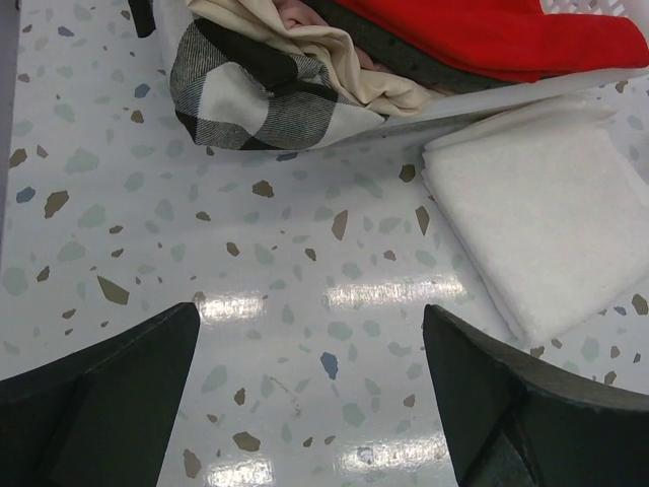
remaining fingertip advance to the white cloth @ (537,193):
17.2 cm
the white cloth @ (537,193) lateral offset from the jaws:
18.4 cm to the right
